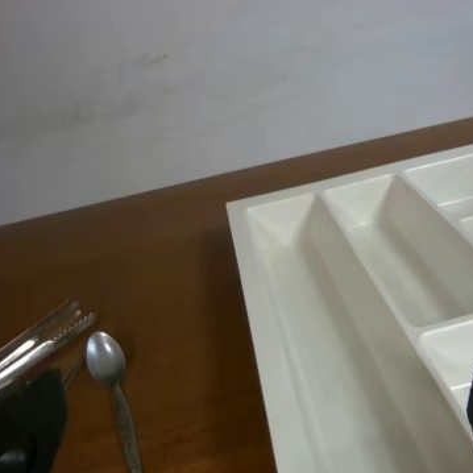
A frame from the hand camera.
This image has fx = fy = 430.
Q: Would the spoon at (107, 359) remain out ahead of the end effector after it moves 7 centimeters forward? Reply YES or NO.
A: YES
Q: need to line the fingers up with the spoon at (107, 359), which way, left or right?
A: Left, judging by the image.
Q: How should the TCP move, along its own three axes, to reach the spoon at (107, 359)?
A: Move the gripper 12.3 centimeters to the left, 15.2 centimeters down and 17.8 centimeters forward.
